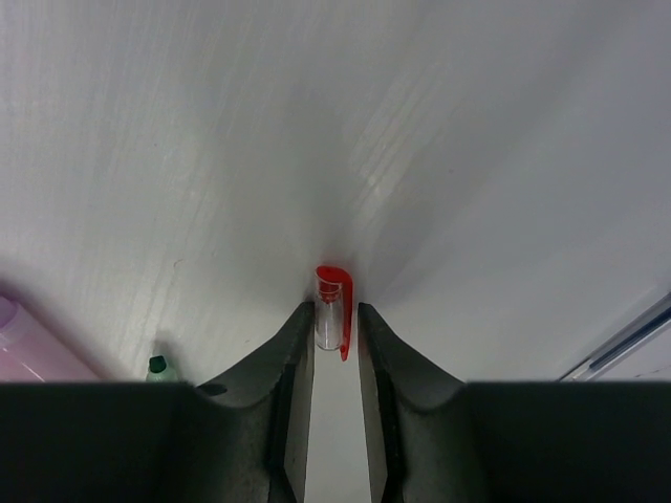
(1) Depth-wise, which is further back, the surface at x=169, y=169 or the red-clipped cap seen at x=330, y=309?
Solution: the red-clipped cap seen at x=330, y=309
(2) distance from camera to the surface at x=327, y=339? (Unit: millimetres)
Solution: 152 mm
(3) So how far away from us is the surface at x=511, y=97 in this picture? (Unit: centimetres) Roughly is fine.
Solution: 11 cm
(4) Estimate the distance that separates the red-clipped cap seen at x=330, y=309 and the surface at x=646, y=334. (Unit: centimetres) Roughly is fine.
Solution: 15 cm
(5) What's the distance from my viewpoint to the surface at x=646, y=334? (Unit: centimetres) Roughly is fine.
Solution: 19 cm
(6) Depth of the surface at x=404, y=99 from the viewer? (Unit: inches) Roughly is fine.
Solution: 4 in
